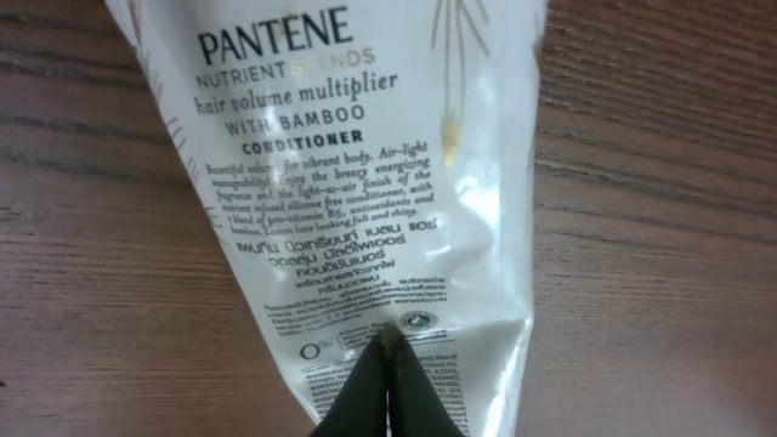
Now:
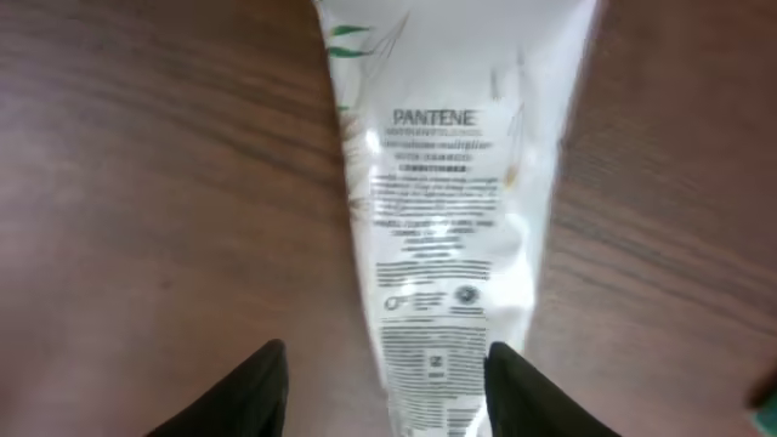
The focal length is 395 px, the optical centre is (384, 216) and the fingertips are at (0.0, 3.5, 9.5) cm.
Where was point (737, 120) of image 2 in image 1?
out of view
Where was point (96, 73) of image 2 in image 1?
out of view
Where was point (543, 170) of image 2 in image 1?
[512, 107]
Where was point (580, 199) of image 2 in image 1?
[574, 131]
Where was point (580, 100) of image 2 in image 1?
out of view
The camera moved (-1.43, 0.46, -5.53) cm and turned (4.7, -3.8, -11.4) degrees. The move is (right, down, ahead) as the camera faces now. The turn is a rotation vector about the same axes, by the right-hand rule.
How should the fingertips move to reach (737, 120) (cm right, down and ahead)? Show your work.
In image 1: out of view, so can't triangulate
Depth: about 14.0 cm
Right of the camera: about 12.7 cm
Down from the camera: about -3.5 cm
From the fingertips = (right, down, depth) - fingertips = (12.7, -3.5, 14.0) - (0.0, 3.5, 9.5) = (12.7, -7.0, 4.5) cm
Between the fingers? no
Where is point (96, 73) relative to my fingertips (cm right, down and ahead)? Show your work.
In image 1: out of view, so can't triangulate
Depth: about 12.7 cm
Right of the camera: about -9.4 cm
Down from the camera: about -4.7 cm
From the fingertips = (right, down, depth) - fingertips = (-9.4, -4.7, 12.7) - (0.0, 3.5, 9.5) = (-9.4, -8.2, 3.2) cm
Between the fingers? no
